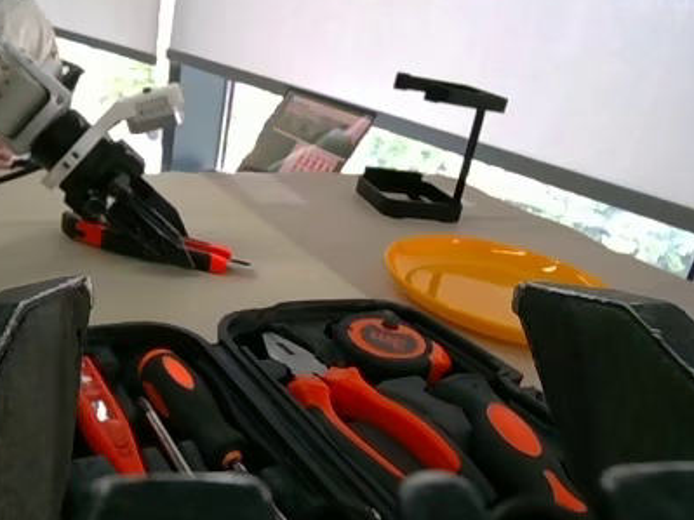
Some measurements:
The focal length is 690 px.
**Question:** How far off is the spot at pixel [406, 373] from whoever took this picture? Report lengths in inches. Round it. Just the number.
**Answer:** 15

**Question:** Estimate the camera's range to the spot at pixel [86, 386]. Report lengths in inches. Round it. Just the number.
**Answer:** 11

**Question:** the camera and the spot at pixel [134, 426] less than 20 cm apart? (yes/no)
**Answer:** no

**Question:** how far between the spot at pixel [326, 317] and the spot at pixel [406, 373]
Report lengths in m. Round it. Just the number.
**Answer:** 0.07

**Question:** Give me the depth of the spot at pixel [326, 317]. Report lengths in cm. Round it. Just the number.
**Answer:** 41

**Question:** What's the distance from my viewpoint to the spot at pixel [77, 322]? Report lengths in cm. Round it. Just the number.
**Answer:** 9

